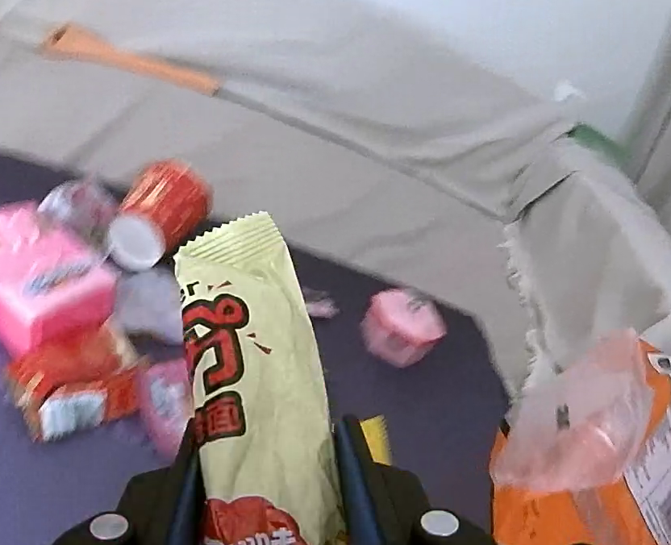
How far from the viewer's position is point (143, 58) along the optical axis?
3.044 feet

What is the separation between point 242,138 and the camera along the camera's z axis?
0.77 m

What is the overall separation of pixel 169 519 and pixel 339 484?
1.52 inches

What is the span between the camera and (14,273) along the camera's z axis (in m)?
0.25

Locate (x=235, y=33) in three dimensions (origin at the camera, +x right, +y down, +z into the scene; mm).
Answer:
(-191, -502, 933)

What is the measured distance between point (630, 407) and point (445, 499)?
0.19 m

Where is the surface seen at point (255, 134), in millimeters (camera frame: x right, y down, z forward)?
(-130, -233, 801)

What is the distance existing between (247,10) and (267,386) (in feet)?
3.31

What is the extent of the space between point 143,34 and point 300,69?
358mm

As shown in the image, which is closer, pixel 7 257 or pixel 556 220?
pixel 7 257

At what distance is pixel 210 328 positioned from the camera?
113mm

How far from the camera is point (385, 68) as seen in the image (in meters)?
0.96

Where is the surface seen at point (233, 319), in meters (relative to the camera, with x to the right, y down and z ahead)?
(-0.024, 0.011, 0.116)

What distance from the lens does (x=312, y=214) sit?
2.137 ft

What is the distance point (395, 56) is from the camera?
95.0 cm

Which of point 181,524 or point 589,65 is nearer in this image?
point 181,524

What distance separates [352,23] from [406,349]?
775 mm

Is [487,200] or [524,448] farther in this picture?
[487,200]

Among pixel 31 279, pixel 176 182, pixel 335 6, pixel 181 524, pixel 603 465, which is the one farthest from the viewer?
pixel 335 6

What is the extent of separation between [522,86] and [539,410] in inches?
37.49

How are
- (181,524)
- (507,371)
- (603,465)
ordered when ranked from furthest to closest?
(507,371), (603,465), (181,524)

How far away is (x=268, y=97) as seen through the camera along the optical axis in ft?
3.17

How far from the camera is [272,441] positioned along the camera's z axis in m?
0.10
